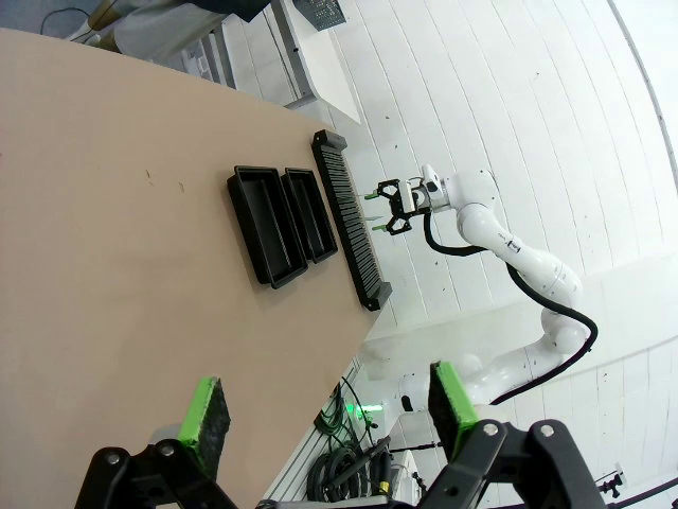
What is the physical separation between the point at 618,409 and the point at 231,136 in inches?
100.20

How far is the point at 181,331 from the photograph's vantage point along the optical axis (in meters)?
0.392

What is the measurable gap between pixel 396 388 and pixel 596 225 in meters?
1.541

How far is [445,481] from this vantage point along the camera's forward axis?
7.8 cm

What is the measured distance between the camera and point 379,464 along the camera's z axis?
1.105m

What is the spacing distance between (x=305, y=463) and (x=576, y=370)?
1.832 m

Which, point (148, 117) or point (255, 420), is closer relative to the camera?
point (148, 117)

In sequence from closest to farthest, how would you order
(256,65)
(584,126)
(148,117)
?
(148,117) < (584,126) < (256,65)

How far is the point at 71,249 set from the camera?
11.21 inches

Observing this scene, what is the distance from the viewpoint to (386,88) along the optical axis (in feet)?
6.725

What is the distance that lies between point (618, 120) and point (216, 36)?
2.661 metres

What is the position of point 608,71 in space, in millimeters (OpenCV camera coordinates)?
(1538, -1072, 1606)

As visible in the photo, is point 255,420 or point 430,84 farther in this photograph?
point 430,84

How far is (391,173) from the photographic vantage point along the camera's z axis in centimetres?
210.8

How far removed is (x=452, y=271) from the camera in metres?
2.074

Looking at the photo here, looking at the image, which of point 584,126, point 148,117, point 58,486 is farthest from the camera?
point 584,126

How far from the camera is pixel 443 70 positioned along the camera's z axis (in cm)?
193.6

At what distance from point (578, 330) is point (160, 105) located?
0.991m

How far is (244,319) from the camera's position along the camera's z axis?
1.665 ft

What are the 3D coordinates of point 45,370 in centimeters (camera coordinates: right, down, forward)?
(-23.1, 8.7, 23.0)

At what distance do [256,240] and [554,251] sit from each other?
186.0cm

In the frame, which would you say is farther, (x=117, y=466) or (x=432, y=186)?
(x=432, y=186)

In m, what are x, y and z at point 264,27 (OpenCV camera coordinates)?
(-0.507, -1.582, 2.246)
